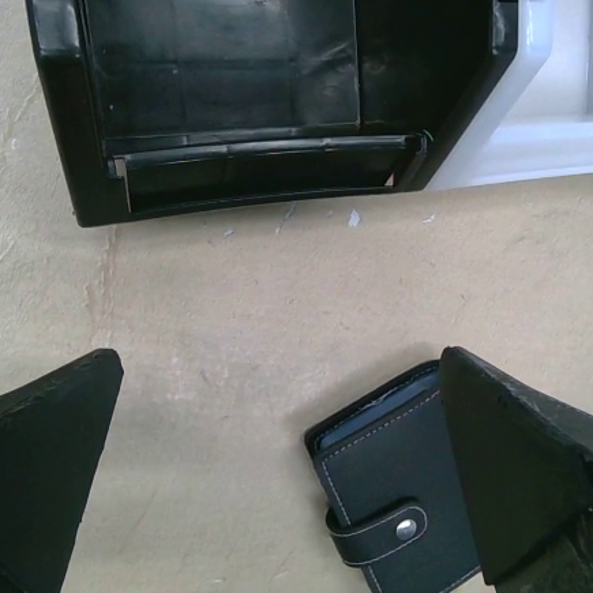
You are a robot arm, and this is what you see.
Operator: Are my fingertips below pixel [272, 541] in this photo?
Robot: no
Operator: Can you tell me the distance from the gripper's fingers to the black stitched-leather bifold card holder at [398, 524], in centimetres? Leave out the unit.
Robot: 12.7
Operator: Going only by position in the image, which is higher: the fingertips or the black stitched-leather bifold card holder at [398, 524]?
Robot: the fingertips
